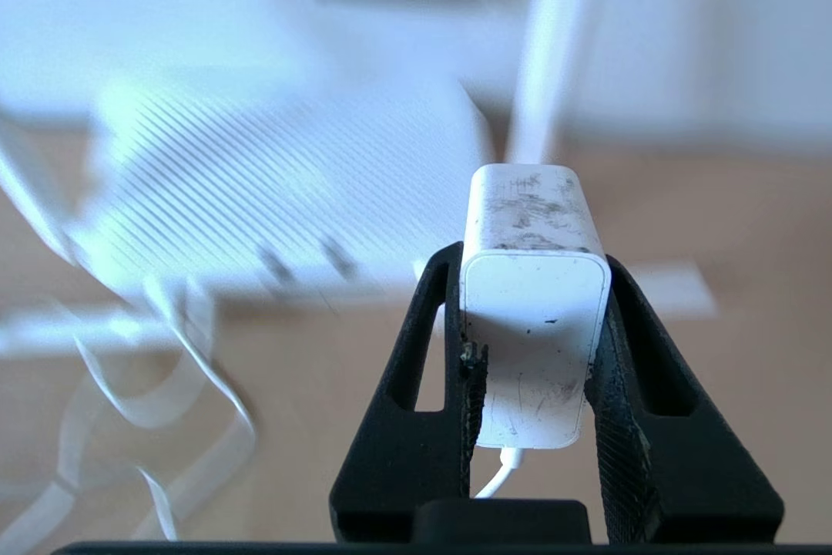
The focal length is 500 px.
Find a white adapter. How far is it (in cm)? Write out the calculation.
Pixel: (535, 308)
Endpoints: (461, 306), (605, 309)
Span in pixels = sqrt((605 - 461)**2 + (309 - 306)**2) = 144 px
Physical span ~ 2.9 cm
Distance from the camera = focal length * physical span / span in pixels = 500 * 2.9 / 144 = 10.1 cm
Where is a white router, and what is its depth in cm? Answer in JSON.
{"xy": [280, 201], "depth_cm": 26.2}
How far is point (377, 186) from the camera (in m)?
0.272
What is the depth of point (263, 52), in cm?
27.1
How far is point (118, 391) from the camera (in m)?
0.249
